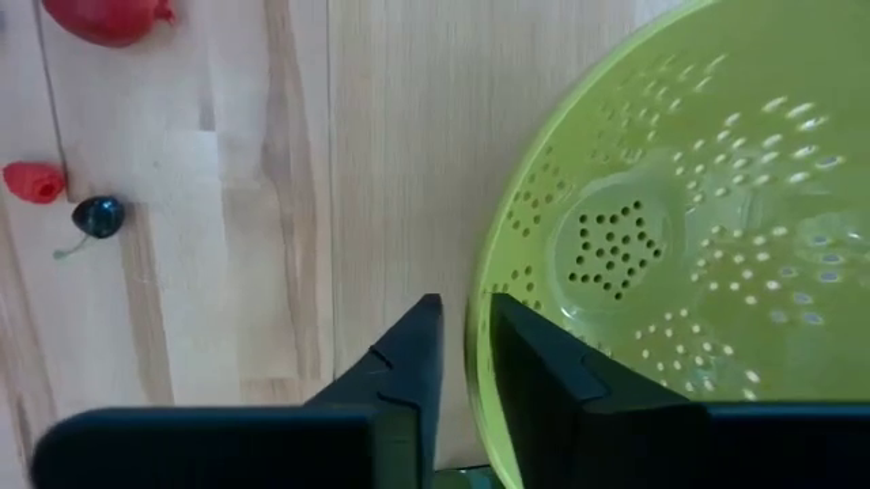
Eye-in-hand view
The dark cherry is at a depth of 25.5 centimetres.
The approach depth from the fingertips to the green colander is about 6.5 centimetres.
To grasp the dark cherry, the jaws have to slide left.
